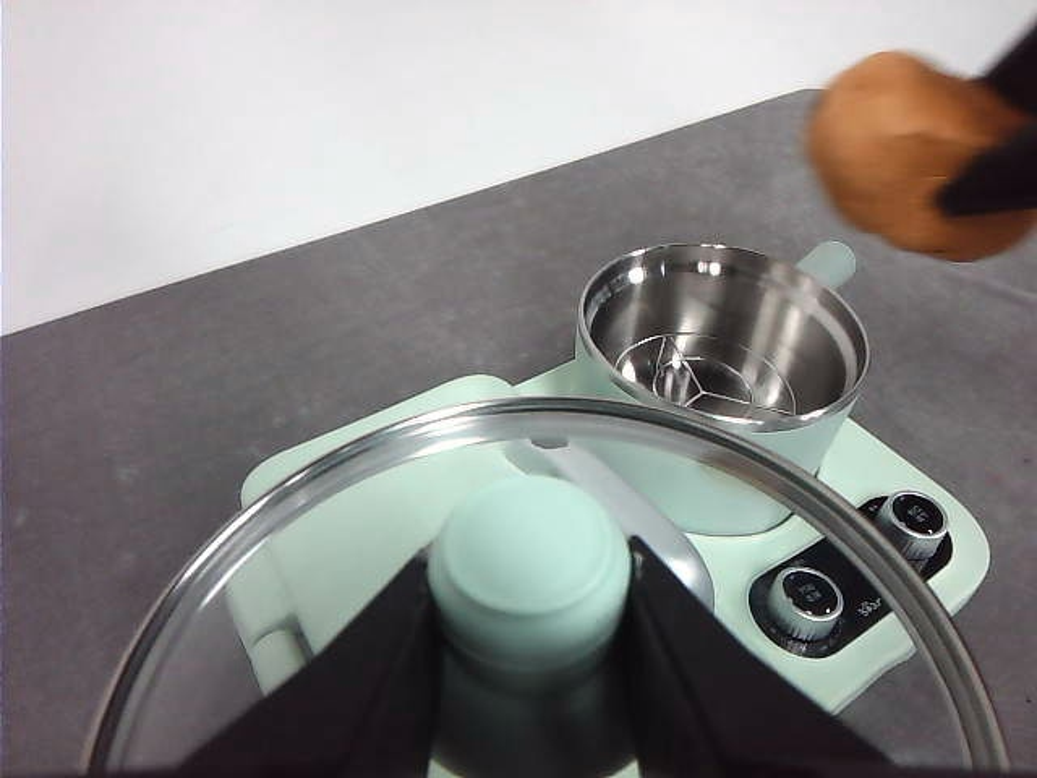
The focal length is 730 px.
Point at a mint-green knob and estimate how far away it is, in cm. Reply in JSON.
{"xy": [530, 558], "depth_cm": 10.6}
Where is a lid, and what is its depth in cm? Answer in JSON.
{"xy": [373, 632], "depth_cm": 9.1}
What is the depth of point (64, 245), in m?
0.577
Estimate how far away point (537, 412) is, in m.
0.192
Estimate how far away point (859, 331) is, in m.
0.406
